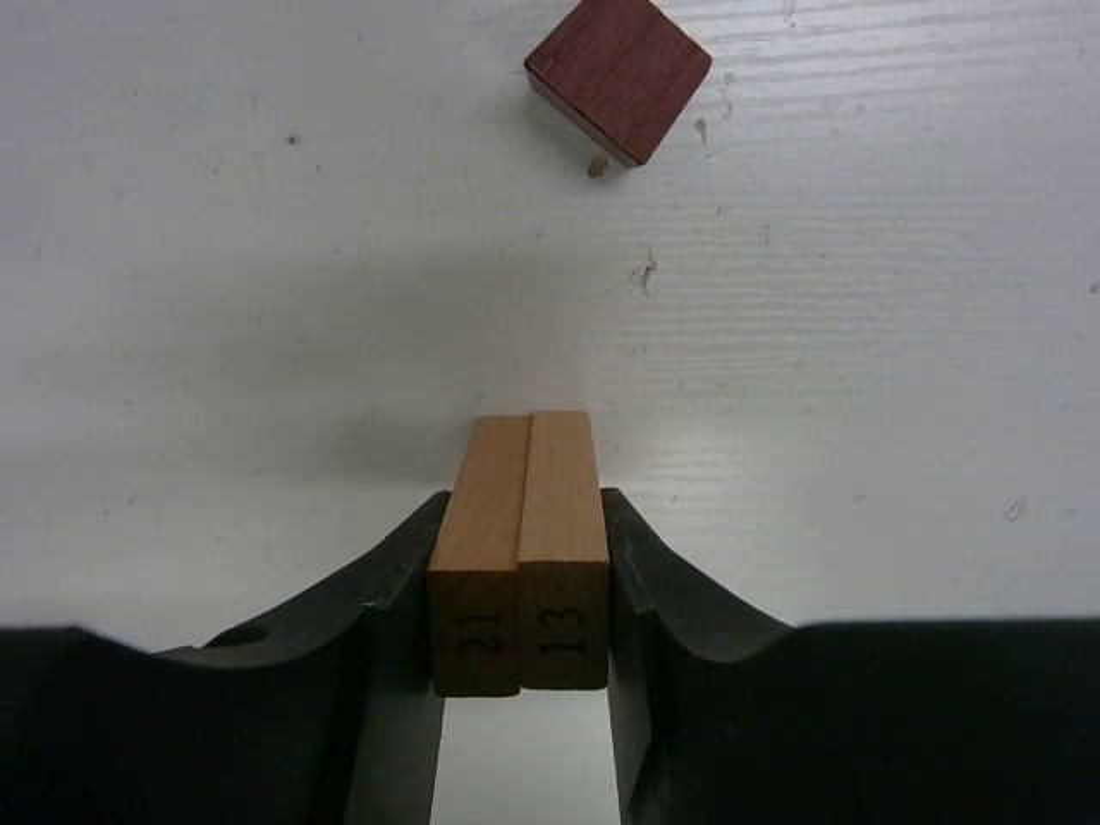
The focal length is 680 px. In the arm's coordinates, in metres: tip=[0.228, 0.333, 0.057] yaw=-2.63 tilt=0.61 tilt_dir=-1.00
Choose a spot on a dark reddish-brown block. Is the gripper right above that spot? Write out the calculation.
Dark reddish-brown block: at (617, 54)
Going straight down, the gripper lands at: (529, 505)
Error right in the picture ≈ 0.018 m
Error up in the picture ≈ 0.092 m
Picture right, in the arm's axes = (cos(yaw), sin(yaw)) = (cos(-2.63), sin(-2.63)) = (-0.872, -0.490)
Picture up, in the arm's axes = (-sin(yaw), cos(yaw)) = (0.490, -0.872)
Move = error right × picture right + error up × picture up = 0.018 × (-0.872, -0.490) + 0.092 × (0.490, -0.872) = (0.029, -0.089) m
Goal = tip + move = (0.228, 0.333) + (0.029, -0.089) = (0.257, 0.244) m
Length of the move = √(0.029² + (-0.089)²) = 0.094 m
Lined up (within 0.02 m)? 0.094 ≥ 0.02, so no
